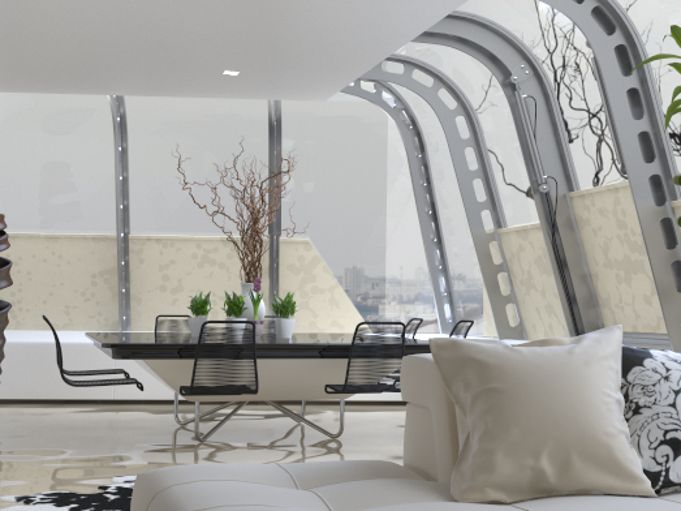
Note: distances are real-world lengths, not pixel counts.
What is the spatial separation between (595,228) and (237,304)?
279 cm

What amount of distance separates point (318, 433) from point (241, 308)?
47.7 inches

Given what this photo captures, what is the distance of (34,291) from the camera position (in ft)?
40.4

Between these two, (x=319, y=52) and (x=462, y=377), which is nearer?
(x=462, y=377)

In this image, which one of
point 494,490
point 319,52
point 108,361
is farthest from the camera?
point 108,361

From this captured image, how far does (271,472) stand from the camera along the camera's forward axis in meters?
3.71

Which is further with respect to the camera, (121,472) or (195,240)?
(195,240)

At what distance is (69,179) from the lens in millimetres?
12105

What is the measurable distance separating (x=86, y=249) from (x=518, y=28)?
5581mm

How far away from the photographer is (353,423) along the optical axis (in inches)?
399

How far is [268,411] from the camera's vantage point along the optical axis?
36.9 feet

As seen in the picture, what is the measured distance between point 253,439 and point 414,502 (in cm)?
575

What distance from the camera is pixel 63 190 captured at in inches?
478

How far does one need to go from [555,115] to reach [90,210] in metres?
5.41

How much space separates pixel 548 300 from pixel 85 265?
5046 mm

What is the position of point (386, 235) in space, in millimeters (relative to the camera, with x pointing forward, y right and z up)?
(12238, 486, 214)

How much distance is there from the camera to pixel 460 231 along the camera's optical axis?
11599mm

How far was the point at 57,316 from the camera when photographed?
487 inches

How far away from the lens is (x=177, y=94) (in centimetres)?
1058

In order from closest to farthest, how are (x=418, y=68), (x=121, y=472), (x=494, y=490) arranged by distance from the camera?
(x=494, y=490) → (x=121, y=472) → (x=418, y=68)

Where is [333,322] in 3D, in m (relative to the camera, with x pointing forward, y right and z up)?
(12.40, -0.06, -0.72)

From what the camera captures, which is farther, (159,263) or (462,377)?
(159,263)

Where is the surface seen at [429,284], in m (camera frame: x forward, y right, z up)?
(12.37, 0.95, -0.31)
